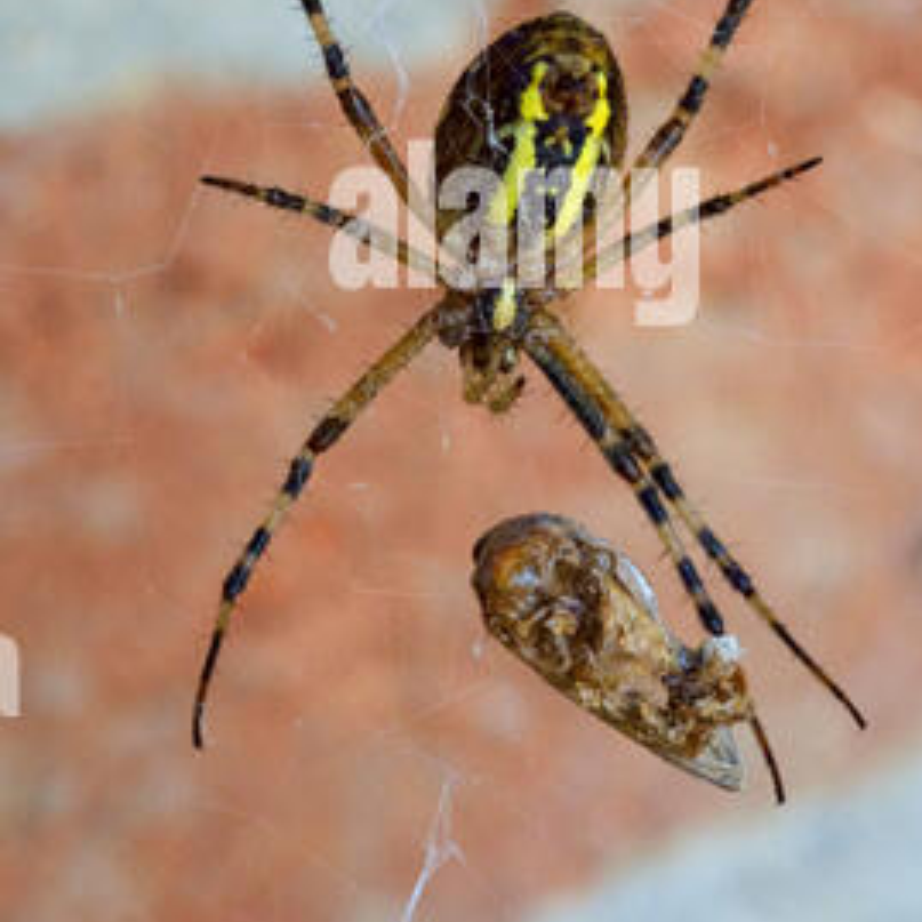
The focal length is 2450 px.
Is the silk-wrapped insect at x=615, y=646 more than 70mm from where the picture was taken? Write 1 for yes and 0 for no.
1

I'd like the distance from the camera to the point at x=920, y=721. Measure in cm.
9.2cm

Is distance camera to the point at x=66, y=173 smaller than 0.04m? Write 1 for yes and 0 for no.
0

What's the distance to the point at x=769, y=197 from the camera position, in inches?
3.4in

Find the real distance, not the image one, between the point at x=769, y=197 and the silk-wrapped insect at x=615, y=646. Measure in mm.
17mm

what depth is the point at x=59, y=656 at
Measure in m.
0.085m

